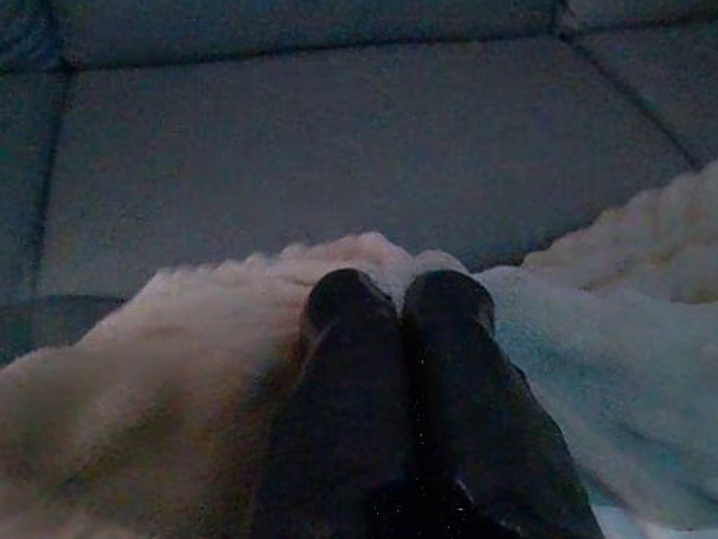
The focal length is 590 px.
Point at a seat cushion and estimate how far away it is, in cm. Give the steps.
Pixel: (473, 149)
Endpoints: (52, 185), (667, 140)
Span in pixels = sqrt((667 - 52)^2 + (185 - 140)^2) = 617 px
Physical span ≈ 49.4 cm
Depth = focal length * physical span / span in pixels = 590 * 49.4 / 617 = 47.2 cm
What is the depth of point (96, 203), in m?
0.422
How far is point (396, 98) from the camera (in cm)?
50.4
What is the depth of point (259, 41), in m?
0.545
